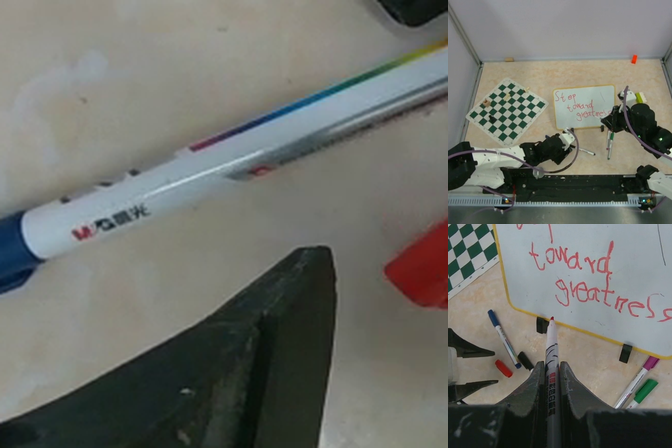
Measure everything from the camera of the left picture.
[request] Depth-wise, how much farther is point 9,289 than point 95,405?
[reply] Looks like 101 millimetres.
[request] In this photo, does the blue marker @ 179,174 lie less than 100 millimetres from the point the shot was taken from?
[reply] No.
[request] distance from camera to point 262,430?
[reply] Estimated at 105 millimetres.
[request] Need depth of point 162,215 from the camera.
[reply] Roughly 183 millimetres from the viewpoint.
